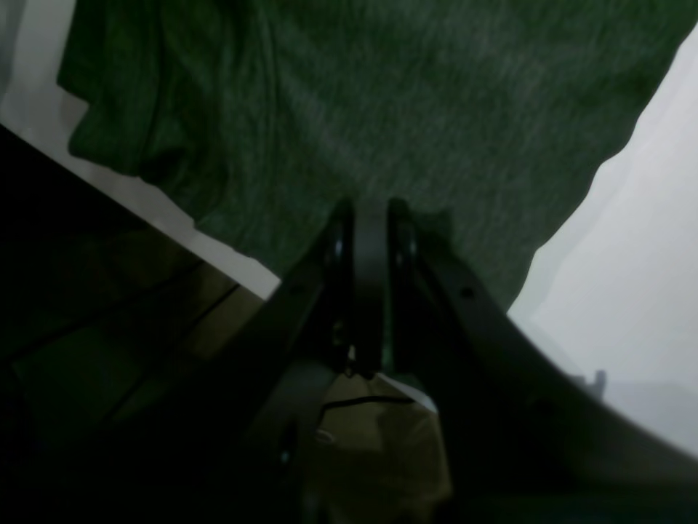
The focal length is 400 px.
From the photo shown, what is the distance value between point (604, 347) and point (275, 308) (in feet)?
0.466

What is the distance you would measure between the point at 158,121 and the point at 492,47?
149 mm

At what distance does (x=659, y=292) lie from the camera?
0.469 feet

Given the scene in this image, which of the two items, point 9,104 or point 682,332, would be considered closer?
point 682,332

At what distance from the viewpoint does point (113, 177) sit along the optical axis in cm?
21.6

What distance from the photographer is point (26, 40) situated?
21.5cm

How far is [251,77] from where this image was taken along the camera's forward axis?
0.170 meters

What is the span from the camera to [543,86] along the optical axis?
0.138 metres

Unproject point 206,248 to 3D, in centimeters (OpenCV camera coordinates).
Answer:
(-7.2, -0.7, 20.8)

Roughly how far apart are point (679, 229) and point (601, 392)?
0.234 ft

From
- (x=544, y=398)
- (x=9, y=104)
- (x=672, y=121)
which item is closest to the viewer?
(x=544, y=398)

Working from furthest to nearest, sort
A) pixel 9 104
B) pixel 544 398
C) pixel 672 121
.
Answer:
pixel 9 104 → pixel 672 121 → pixel 544 398

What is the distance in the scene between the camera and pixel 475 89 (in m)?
0.146

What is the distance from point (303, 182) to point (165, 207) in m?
0.083

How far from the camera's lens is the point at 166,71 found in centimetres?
18.6

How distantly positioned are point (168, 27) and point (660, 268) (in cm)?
22.7

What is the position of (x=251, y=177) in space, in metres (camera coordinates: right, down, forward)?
(-0.043, -0.037, 0.180)

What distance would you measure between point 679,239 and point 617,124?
0.048m

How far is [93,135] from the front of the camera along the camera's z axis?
0.656 ft

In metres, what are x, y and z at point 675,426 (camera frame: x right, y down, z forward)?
(0.132, 0.067, 0.151)

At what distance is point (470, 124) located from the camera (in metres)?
0.150

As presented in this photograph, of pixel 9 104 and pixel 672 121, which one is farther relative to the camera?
pixel 9 104
